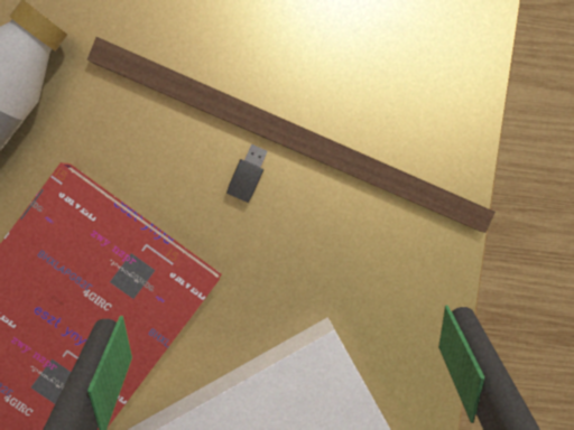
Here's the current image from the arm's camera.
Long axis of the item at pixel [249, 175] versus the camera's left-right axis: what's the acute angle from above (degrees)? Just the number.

66

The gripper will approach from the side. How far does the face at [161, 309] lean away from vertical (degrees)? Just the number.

90

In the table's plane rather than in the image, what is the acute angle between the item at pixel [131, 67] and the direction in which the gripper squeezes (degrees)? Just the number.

25

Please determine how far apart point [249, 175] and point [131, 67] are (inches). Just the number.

4.1

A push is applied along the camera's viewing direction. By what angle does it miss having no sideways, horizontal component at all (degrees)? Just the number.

5

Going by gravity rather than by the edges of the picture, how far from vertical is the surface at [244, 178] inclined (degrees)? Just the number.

90

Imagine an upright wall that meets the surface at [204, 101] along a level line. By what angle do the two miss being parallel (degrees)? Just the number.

89

